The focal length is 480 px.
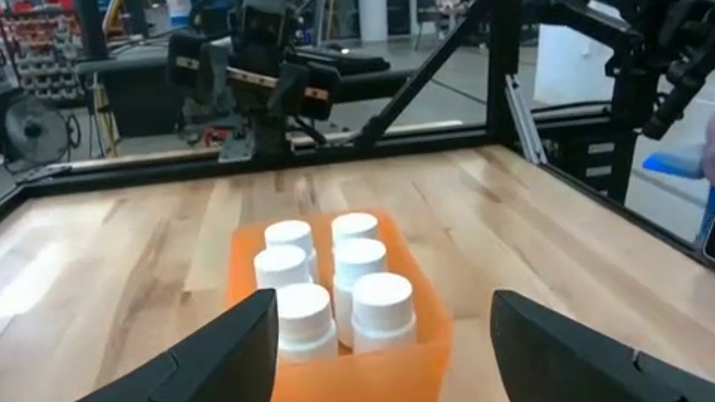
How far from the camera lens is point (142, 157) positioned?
803 millimetres

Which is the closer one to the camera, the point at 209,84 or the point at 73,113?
the point at 209,84

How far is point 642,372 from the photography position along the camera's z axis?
0.067 meters

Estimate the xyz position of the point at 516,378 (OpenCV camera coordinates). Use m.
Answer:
(0.031, 0.034, 0.092)

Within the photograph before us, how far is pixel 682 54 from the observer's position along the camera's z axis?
2.261ft

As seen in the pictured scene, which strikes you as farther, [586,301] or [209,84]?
[209,84]

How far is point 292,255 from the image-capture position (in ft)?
1.094

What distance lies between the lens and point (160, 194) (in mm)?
679

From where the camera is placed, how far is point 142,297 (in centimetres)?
42.5

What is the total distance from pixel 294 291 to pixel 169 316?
0.160 meters

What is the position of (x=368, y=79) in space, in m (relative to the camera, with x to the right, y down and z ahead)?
(0.024, -0.270, 1.095)

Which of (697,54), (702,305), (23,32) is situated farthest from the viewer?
(23,32)

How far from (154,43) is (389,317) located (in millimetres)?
1067

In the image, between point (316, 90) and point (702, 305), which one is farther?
point (316, 90)

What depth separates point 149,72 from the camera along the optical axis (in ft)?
3.247

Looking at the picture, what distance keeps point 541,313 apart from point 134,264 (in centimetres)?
48.2

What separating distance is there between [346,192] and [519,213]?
22.0cm

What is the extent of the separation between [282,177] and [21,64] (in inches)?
146.30

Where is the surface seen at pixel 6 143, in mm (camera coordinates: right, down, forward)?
(-2444, -400, 3276)

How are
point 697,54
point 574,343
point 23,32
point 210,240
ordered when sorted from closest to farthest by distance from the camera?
point 574,343 < point 210,240 < point 697,54 < point 23,32

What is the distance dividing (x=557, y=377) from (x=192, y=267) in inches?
17.49

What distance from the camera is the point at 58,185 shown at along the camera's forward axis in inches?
27.49

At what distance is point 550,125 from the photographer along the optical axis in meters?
0.767
